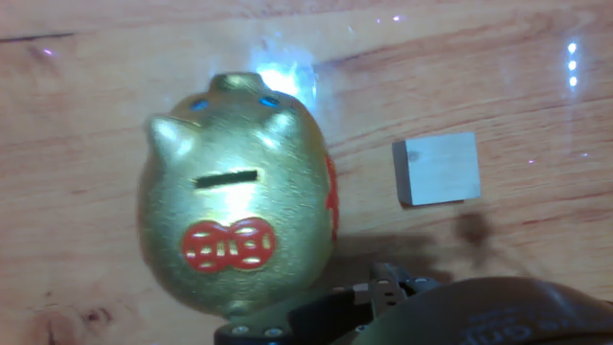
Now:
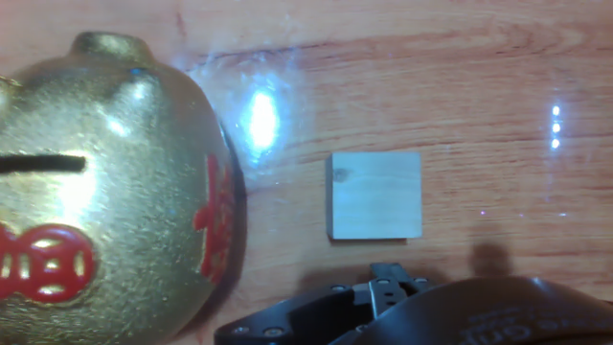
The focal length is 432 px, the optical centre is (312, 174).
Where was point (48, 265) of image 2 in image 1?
[247, 245]
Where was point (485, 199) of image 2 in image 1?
[523, 160]
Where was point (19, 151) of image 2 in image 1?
[214, 172]
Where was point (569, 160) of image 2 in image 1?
[589, 120]
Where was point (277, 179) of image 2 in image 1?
[355, 163]
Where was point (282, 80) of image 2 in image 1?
[350, 83]
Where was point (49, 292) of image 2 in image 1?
[249, 262]
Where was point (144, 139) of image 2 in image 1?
[290, 152]
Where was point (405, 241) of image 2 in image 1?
[463, 201]
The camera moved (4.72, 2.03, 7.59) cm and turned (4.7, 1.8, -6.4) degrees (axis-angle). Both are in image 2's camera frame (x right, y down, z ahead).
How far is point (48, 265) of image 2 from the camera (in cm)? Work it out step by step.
In image 1: (247, 245)
Lens distortion: small
Corrected for the turn = (247, 245) rotated by (-4.7, -1.8, 6.4) degrees = (222, 274)
Parallax in x = 222 - 48 = 174 px
Pixels from centre = 222 - 312 = -90 px
Depth = (focal length * move right - pixels from centre * move ahead) / parallax = (432 * 4.72 - (-90) * 7.59) / 174 = (2039.04 - (-683.1)) / 174 = 2722.14 / 174 = 15.6 cm
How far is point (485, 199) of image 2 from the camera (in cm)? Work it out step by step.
In image 1: (523, 160)
Lens distortion: small
Corrected for the turn = (523, 160) rotated by (-4.7, -1.8, 6.4) degrees = (505, 218)
Parallax in x = 505 - 485 = 20 px
Pixels from centre = 505 - 312 = 193 px
Depth = (focal length * move right - pixels from centre * move ahead) / parallax = (432 * 4.72 - 193 * 7.59) / 20 = (2039.04 - 1464.87) / 20 = 574.17 / 20 = 28.7 cm
